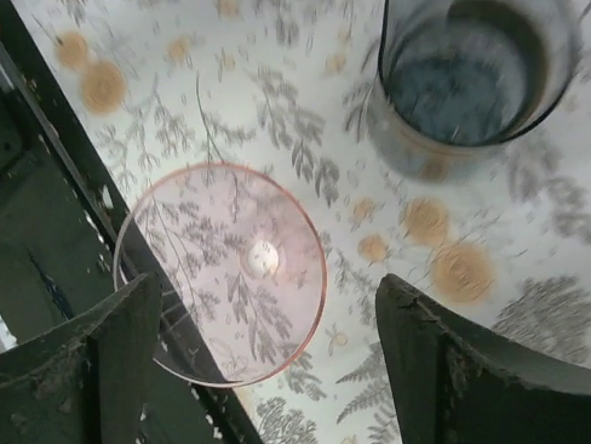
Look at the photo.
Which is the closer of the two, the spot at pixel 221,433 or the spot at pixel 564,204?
The spot at pixel 564,204.
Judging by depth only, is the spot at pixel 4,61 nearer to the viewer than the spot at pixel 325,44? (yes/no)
No.
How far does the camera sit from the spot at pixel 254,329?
33.7 cm.
